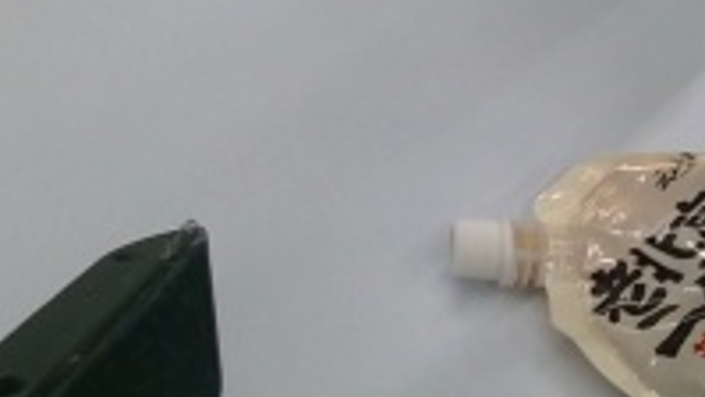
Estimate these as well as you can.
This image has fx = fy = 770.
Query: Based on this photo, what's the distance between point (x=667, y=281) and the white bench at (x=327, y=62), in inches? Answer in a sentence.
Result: Point (x=667, y=281) and the white bench at (x=327, y=62) sit about 6.2 inches from each other.
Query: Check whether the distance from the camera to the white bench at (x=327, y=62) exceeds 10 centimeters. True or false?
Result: True
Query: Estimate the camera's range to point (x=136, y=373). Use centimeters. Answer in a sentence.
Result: The camera sees point (x=136, y=373) at a depth of 7.9 centimeters.
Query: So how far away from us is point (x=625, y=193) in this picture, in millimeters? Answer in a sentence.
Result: Point (x=625, y=193) has a depth from the camera of 234 millimeters.
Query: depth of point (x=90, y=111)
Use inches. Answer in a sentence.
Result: The distance between the lens and point (x=90, y=111) is 12.1 inches.
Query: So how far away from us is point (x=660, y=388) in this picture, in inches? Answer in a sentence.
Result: Point (x=660, y=388) appears at a camera distance of 7.5 inches.
